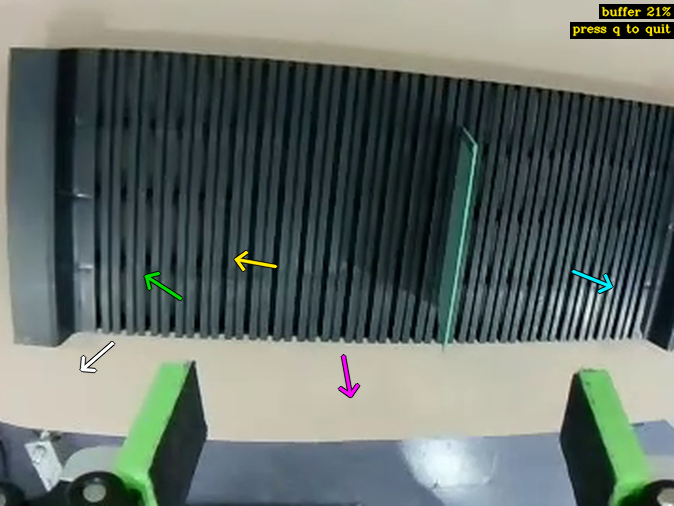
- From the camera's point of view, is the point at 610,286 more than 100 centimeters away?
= No
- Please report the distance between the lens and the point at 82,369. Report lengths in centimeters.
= 44.6
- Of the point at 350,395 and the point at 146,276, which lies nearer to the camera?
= point at 146,276
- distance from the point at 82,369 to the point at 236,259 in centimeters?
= 14.2
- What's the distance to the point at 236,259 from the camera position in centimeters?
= 41.7
